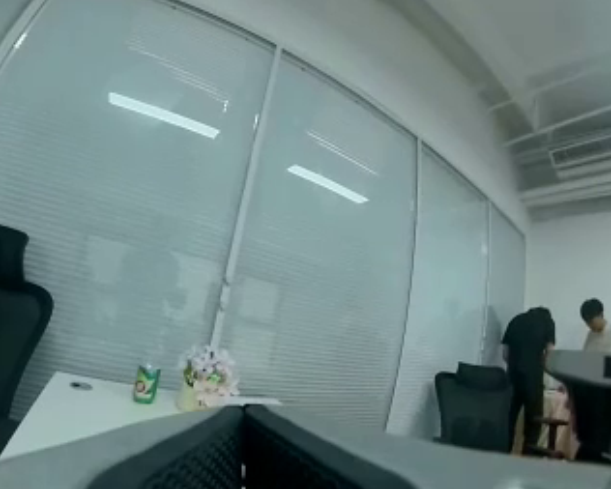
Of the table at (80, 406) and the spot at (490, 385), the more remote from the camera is the spot at (490, 385).
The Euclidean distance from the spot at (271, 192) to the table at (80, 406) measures 1.03 m.
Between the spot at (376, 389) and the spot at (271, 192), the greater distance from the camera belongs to the spot at (376, 389).
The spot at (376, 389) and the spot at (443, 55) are 3.01 m apart.
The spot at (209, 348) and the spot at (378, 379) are 1.07 m apart.
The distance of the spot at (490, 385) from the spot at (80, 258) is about 2.25 m.
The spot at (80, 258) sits 0.77 m from the camera.
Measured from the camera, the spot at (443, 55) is 2.58 m away.
